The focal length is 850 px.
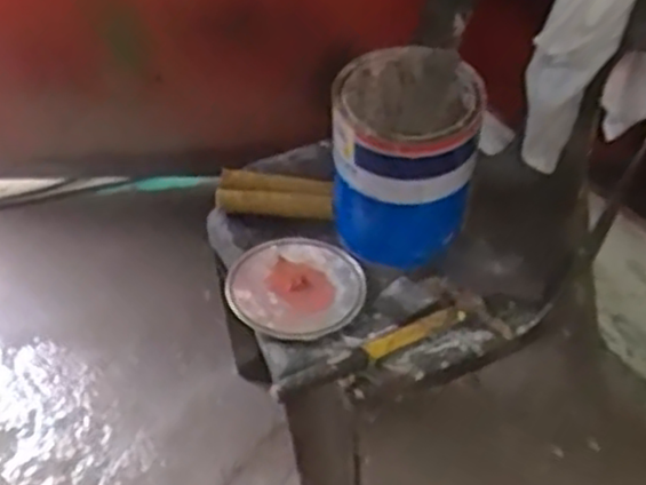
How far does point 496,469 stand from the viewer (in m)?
1.268

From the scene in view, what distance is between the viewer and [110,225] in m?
1.589

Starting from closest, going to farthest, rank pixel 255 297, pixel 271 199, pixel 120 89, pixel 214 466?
pixel 255 297, pixel 271 199, pixel 214 466, pixel 120 89

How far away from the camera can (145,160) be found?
1517 mm

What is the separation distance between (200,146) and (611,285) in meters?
0.691

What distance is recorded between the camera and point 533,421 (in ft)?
4.299

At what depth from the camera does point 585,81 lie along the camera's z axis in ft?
3.283

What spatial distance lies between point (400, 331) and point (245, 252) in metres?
0.208

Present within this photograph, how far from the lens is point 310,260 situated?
1.009 metres

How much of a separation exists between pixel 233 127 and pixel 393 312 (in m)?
0.611

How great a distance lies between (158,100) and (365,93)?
1.841ft

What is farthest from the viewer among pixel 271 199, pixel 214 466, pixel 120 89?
pixel 120 89

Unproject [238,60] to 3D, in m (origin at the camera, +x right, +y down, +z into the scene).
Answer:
(-0.144, -0.311, 1.439)

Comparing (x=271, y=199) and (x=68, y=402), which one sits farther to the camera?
(x=68, y=402)

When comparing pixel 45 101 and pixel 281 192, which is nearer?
pixel 281 192

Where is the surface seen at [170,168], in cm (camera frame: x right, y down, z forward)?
(-27.1, -13.1, 150.5)

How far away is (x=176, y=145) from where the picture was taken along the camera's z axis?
1.465 meters

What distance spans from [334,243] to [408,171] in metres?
0.176

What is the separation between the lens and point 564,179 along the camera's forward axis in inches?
41.82

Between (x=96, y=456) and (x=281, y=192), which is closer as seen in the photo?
(x=281, y=192)

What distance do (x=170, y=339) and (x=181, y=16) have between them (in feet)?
1.828

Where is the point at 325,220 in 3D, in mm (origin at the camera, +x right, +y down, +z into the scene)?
(3, -27, 1035)

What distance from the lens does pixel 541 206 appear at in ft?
3.543
